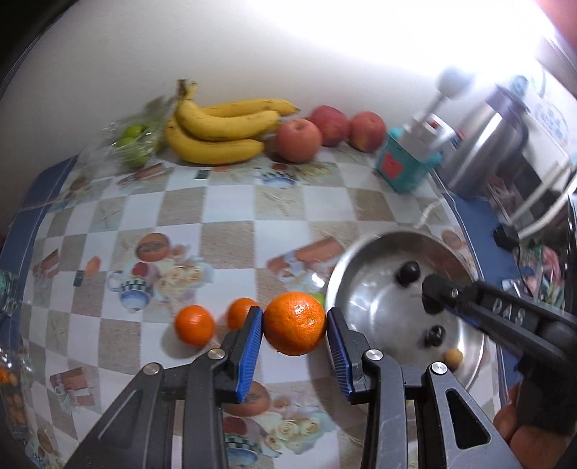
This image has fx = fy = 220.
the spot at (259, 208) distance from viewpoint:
28cm
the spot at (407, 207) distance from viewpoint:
32cm
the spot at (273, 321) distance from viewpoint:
10cm
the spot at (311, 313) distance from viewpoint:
11cm
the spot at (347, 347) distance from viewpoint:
8cm
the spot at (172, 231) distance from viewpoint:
25cm
